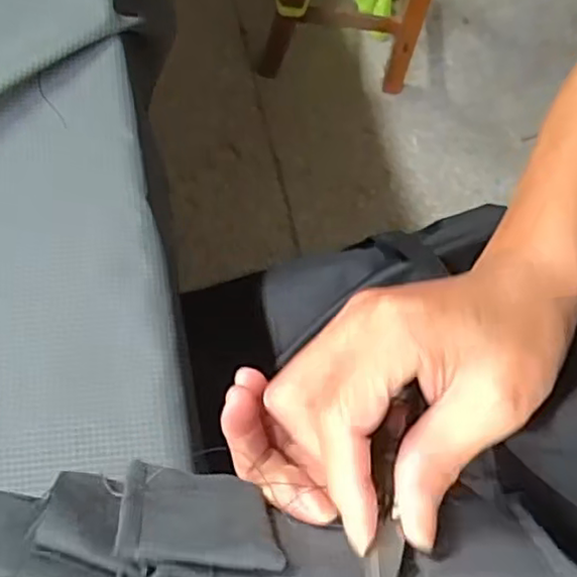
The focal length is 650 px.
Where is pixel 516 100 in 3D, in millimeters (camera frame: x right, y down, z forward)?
(484, -409, 1433)

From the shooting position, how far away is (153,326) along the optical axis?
35.4 cm

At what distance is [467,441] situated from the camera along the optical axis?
0.225 meters

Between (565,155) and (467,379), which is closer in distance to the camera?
(467,379)

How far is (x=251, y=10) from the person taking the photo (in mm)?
1482

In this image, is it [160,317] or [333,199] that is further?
[333,199]

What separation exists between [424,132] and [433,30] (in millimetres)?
277

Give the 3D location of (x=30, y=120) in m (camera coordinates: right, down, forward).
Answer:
(-0.158, -0.103, 0.377)

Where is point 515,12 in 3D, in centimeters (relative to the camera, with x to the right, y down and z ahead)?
(50.0, -61.7, 146.3)

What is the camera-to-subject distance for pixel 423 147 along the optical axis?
134.3 cm

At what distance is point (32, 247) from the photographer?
0.351 meters

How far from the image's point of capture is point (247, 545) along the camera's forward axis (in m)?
0.214

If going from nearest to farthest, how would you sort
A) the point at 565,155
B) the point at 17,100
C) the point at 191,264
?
the point at 565,155
the point at 17,100
the point at 191,264

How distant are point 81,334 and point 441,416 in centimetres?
20.1

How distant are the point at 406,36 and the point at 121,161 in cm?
93.6

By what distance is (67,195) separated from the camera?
0.369 m

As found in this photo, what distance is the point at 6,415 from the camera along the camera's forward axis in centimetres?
33.5

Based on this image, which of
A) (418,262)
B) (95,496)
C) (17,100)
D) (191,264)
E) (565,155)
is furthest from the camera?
(191,264)

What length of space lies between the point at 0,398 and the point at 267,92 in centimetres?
112.4

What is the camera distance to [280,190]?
1.297 metres

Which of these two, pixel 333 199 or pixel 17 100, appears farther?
pixel 333 199

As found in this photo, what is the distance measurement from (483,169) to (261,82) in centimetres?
48.9

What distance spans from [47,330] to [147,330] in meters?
0.053
